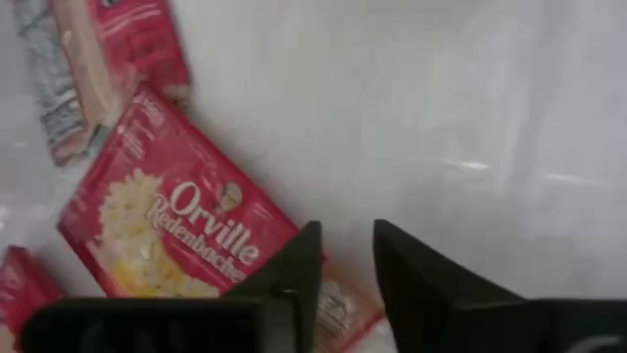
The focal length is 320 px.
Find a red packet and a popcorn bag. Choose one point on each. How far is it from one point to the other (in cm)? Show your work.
Red packet: at (133, 24), depth ≈ 17.8 cm
Popcorn bag: at (172, 226), depth ≈ 14.7 cm
Gap in the image plane ≈ 11.6 cm
Depth gap = 17.8 − 14.7 = 3.1 cm
Straight-line distance = √(gap in the image plane² + depth gap²) = √(11.6² + 3.1²) = 12.0 cm
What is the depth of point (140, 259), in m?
0.15
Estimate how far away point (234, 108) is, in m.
0.16
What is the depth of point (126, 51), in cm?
17.6
